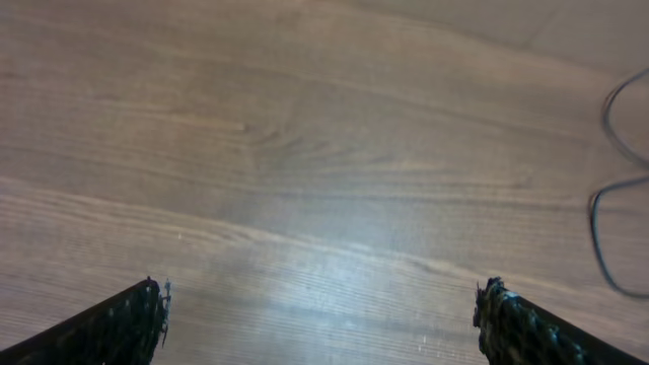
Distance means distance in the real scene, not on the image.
The distance of pixel <191, 320> from pixel <504, 44> is about 0.591m.
The real-world distance between pixel <210, 82> and pixel <503, 95> is approximately 0.415m.
Between pixel <248, 188> and pixel <321, 29>, the distance is 0.263m.
From where the picture was taken, pixel <321, 29> is about 0.474m away.
Comparing pixel <504, 44> with pixel <210, 82>, the object at greater depth is pixel <504, 44>.
Of the pair pixel <156, 329> and pixel <248, 188>, the one farther out is pixel <248, 188>.
Between pixel <191, 320> and pixel <503, 95>, the one closer to the camera is pixel <191, 320>.
